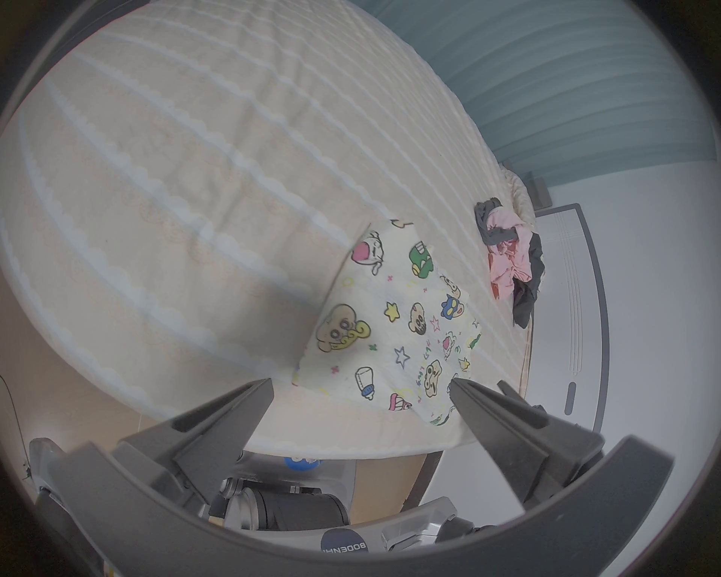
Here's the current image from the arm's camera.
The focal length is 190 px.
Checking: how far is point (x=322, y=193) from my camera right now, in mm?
207mm.

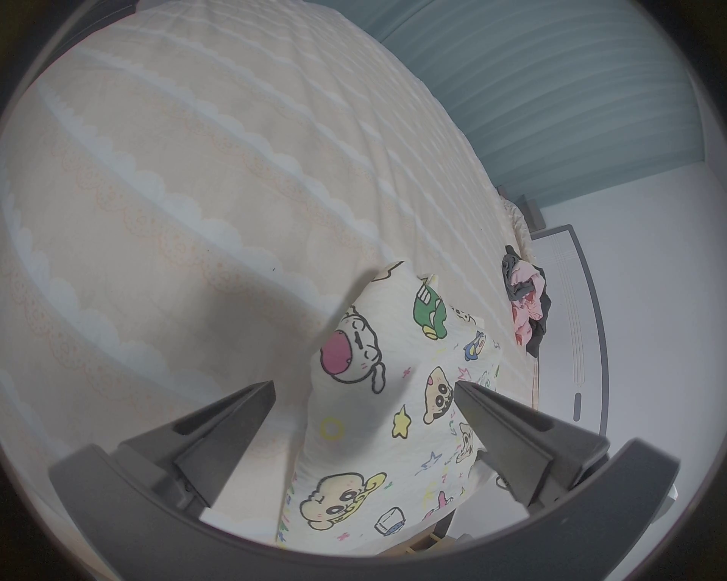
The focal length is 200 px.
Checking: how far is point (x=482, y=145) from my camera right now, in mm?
1033mm.

